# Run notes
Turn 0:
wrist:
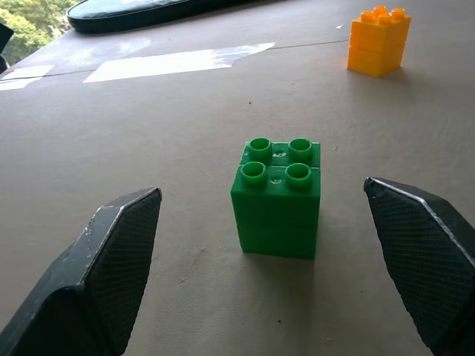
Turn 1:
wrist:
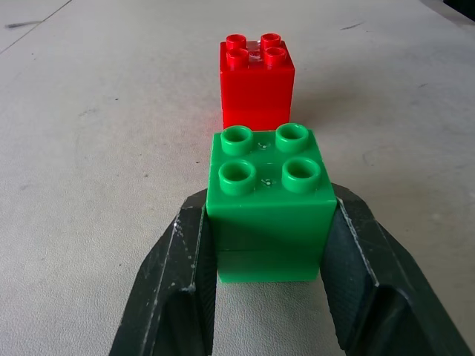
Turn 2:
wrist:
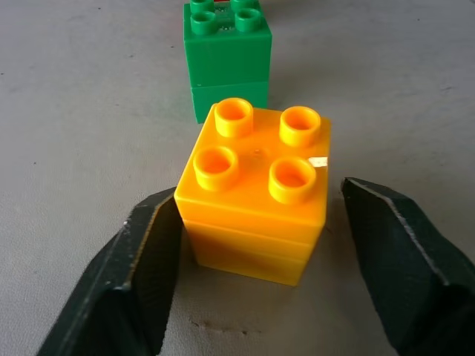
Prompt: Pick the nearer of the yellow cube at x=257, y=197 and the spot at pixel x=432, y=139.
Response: Of the spot at pixel x=432, y=139 and the yellow cube at x=257, y=197, the one nearer the lens is the yellow cube at x=257, y=197.

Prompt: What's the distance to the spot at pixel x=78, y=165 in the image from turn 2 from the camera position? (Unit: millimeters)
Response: From where the picture was taken, the spot at pixel x=78, y=165 in the image from turn 2 is about 117 mm away.

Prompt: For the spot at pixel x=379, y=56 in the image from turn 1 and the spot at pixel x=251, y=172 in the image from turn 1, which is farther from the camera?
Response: Of the spot at pixel x=379, y=56 in the image from turn 1 and the spot at pixel x=251, y=172 in the image from turn 1, the more remote from the camera is the spot at pixel x=379, y=56 in the image from turn 1.

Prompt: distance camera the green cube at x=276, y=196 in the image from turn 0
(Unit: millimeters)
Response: The z-distance from the camera to the green cube at x=276, y=196 in the image from turn 0 is 107 mm.

